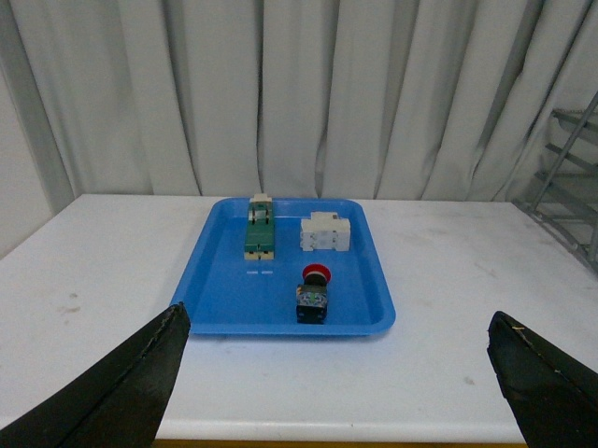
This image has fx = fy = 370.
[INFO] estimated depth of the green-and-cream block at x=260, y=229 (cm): 58.3
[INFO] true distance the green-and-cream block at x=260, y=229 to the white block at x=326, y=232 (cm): 10.3
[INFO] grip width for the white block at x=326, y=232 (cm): 7.4
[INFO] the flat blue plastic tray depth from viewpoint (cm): 49.0
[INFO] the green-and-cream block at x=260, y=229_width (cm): 4.2
